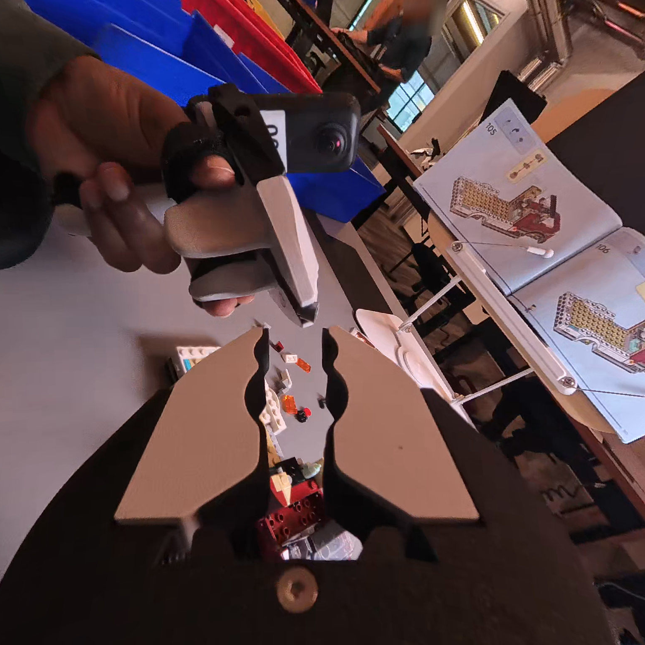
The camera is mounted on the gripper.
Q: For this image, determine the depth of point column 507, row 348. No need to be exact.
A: 65 inches.
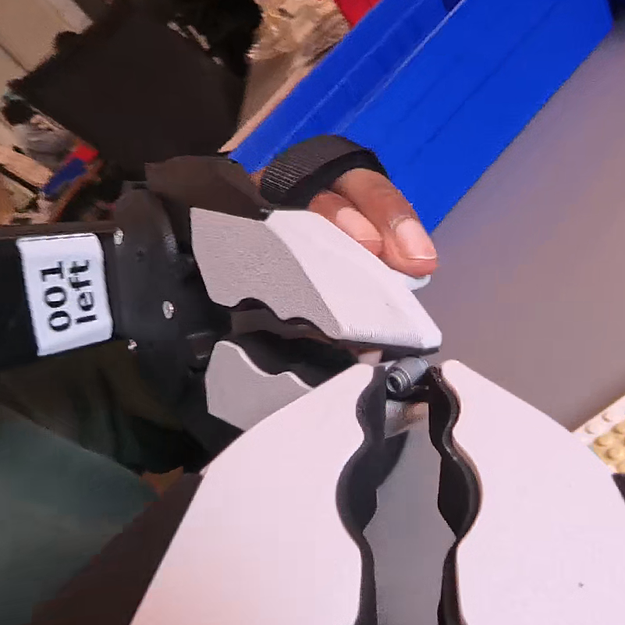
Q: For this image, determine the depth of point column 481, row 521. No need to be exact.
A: 3 inches.
